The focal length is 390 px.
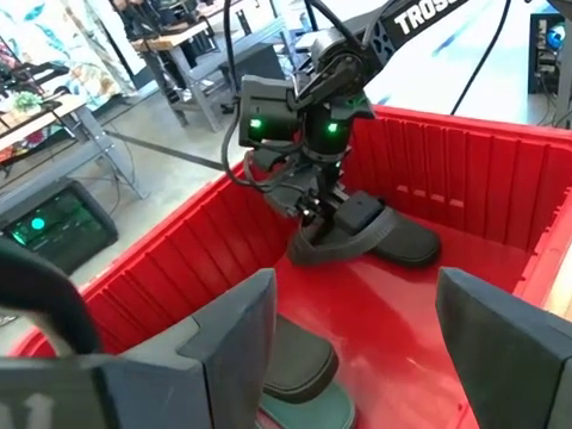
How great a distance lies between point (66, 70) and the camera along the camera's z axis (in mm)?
2882

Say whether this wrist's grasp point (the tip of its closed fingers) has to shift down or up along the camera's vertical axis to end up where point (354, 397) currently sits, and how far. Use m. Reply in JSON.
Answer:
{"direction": "down", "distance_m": 0.215}

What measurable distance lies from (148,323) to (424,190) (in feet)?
1.484

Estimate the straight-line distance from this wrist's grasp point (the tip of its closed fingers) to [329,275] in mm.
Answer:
548

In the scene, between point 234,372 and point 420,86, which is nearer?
point 234,372

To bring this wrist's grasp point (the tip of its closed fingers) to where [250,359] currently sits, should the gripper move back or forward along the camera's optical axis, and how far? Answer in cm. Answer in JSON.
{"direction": "back", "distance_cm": 2.6}

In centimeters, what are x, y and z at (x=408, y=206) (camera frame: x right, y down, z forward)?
(21.2, -1.3, 65.2)

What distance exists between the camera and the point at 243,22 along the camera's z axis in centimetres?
376.7

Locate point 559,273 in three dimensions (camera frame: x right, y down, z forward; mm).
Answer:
(387, 83, 506)

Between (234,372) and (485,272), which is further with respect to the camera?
(485,272)

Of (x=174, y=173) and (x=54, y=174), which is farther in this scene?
(x=174, y=173)

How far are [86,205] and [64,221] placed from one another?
155 mm

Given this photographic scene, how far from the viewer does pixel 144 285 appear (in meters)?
0.515

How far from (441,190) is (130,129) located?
177.46 inches

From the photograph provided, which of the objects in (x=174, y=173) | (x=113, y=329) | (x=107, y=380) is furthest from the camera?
(x=174, y=173)

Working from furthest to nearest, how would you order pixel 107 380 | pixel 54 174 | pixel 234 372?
pixel 54 174 → pixel 234 372 → pixel 107 380

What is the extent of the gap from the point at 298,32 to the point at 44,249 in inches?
144.63

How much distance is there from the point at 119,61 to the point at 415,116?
5470mm

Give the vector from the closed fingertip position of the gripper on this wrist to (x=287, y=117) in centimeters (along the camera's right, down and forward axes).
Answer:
(-1.8, -12.6, 31.7)

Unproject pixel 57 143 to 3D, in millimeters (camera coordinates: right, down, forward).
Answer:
(-2648, -827, 4758)

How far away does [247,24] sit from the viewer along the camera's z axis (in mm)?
3770

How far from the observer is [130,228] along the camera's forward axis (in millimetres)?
2823

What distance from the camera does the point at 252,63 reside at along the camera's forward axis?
344.9 centimetres

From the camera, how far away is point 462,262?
564 mm

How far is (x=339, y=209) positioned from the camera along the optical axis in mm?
489

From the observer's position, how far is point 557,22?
6.485 ft

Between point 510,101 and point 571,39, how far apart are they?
881 millimetres
